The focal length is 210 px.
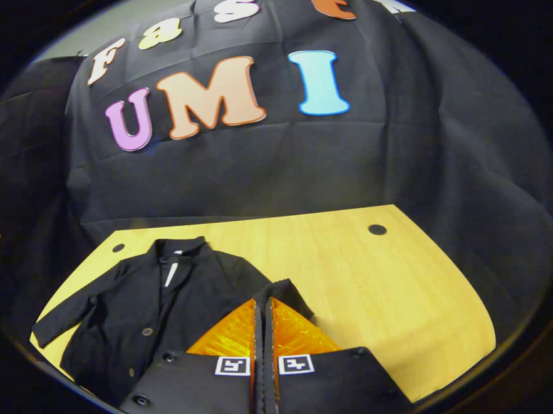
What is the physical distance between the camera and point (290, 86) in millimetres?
569

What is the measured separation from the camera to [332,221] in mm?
573

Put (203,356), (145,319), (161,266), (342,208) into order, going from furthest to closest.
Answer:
(342,208) → (161,266) → (145,319) → (203,356)

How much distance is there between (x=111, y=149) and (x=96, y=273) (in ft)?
1.954

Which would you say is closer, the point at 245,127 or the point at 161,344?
the point at 161,344

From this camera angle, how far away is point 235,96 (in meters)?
0.596

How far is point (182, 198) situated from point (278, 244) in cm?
49.3

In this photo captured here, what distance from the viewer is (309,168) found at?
67.7 centimetres

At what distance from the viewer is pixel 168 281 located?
40.0 centimetres

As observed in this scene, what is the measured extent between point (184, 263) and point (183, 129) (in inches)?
21.26

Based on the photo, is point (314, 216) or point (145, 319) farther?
point (314, 216)

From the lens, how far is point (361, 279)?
0.351 m

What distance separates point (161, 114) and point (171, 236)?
0.527 m

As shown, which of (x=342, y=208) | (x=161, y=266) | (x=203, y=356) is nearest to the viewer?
(x=203, y=356)

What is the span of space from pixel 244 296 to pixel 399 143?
0.714m

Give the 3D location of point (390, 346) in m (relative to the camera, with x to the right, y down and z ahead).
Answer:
(0.178, 0.222, 0.201)

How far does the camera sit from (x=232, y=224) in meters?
0.620

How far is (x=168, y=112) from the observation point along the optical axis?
62.6 centimetres

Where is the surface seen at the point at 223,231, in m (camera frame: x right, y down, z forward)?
(-0.154, 0.078, 0.592)

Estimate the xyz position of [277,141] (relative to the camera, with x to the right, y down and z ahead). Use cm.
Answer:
(0.6, -24.9, 65.3)

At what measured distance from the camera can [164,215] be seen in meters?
0.814

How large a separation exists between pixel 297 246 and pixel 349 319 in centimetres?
24.1
